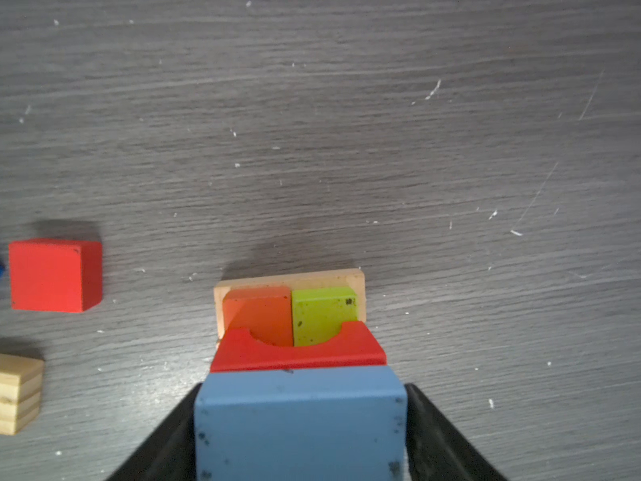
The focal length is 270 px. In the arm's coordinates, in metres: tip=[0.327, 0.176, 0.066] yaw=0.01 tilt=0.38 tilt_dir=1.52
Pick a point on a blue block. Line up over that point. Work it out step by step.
Blue block: pixel (305, 425)
Where the gripper would land: (307, 394)
Offset right in the picture ≈ -0.001 m
Offset up in the picture ≈ 0.005 m (as if seen from straight overhead; perspective puts the point's pixel below the landing spot)
Picture right, in the arm's axes = (cos(yaw), sin(yaw)) = (cos(0.01), sin(0.01)) = (1.000, 0.010)
Picture up, in the arm's axes = (-sin(yaw), cos(yaw)) = (-0.010, 1.000)
Move = offset right · picture right + offset up · picture up = -0.001 · (1.000, 0.010) + 0.005 · (-0.010, 1.000) = (-0.001, 0.005) m
Goal = tip + move = (0.327, 0.176) + (-0.001, 0.005) = (0.326, 0.181) m
Length of the move = √((-0.001)² + 0.005²) = 0.005 m
Lined up before moving (within 0.02 m)? 0.005 < 0.02, so yes
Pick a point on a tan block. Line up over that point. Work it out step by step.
Tan block: pixel (345, 277)
Where the gripper would land: (307, 394)
Offset right in the picture ≈ 0.020 m
Offset up in the picture ≈ 0.030 m
Picture right, in the arm's axes = (cos(yaw), sin(yaw)) = (cos(0.01), sin(0.01)) = (1.000, 0.010)
Picture up, in the arm's axes = (-sin(yaw), cos(yaw)) = (-0.010, 1.000)
Move = offset right · picture right + offset up · picture up = 0.020 · (1.000, 0.010) + 0.030 · (-0.010, 1.000) = (0.020, 0.030) m
Goal = tip + move = (0.327, 0.176) + (0.020, 0.030) = (0.347, 0.206) m
Length of the move = √(0.020² + 0.030²) = 0.036 m
Lined up before moving (within 0.02 m)? 0.036 ≥ 0.02, so no
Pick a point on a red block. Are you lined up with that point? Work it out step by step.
Red block: pixel (55, 267)
Where the gripper would land: (307, 394)
Offset right in the picture ≈ -0.114 m
Offset up in the picture ≈ 0.037 m
Picture right, in the arm's axes = (cos(yaw), sin(yaw)) = (cos(0.01), sin(0.01)) = (1.000, 0.010)
Picture up, in the arm's axes = (-sin(yaw), cos(yaw)) = (-0.010, 1.000)
Move = offset right · picture right + offset up · picture up = -0.114 · (1.000, 0.010) + 0.037 · (-0.010, 1.000) = (-0.114, 0.036) m
Goal = tip + move = (0.327, 0.176) + (-0.114, 0.036) = (0.213, 0.212) m
Length of the move = √((-0.114)² + 0.036²) = 0.120 m
Lined up (within 0.02 m)? 0.120 ≥ 0.02, so no
